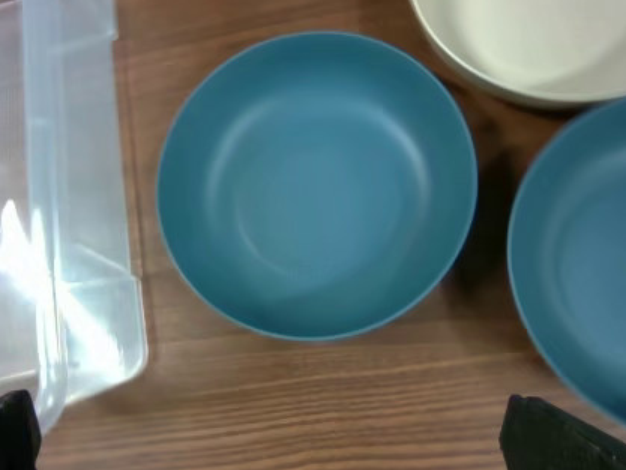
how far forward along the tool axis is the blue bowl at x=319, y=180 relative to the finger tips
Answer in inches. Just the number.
10

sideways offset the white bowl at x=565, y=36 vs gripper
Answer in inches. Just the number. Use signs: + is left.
-8

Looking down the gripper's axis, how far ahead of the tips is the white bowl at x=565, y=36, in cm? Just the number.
30

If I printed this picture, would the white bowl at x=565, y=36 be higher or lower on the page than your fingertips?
higher

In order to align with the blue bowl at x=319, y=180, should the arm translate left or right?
right

